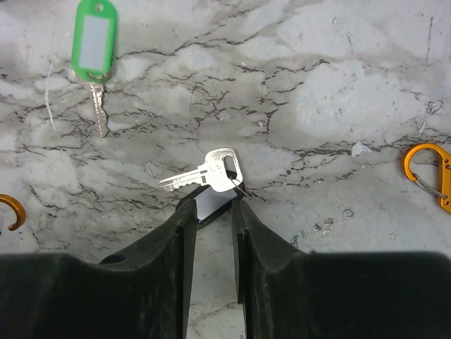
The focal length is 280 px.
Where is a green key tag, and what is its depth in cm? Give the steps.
Location: (96, 21)
Edge pixels: (73, 38), (114, 43)
Size in pixels = sqrt((114 - 73)**2 + (43 - 38)**2) = 41 px
Real size ~ 2.4 cm
Distance from the camera = focal length * real size / size in pixels = 280 * 2.4 / 41 = 16.4 cm
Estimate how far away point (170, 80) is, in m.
0.164
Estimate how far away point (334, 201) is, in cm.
16.1
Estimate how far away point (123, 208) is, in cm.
18.2
